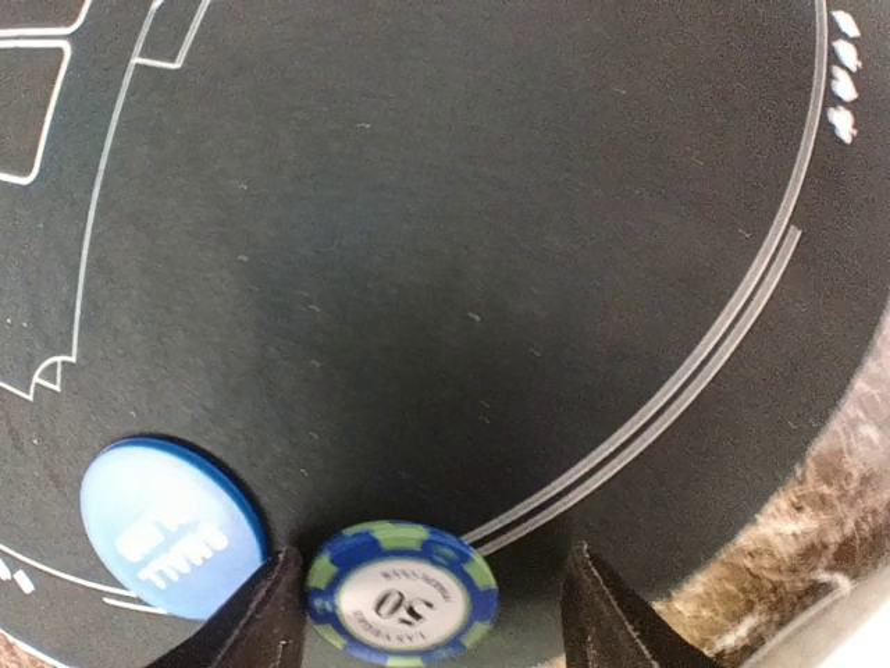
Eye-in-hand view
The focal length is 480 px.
Input: left/right + up/down from the tool axis to the blue chip at pixel 171,525
(A) left 5.7 centimetres, up 1.2 centimetres
(B) right 5.7 centimetres, up 1.2 centimetres
Output: (A)
